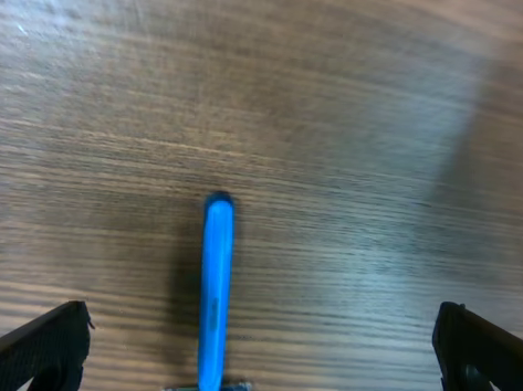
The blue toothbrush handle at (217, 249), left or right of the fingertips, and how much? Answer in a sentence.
It's 0.6 inches to the left.
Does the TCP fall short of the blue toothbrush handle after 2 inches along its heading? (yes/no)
No.
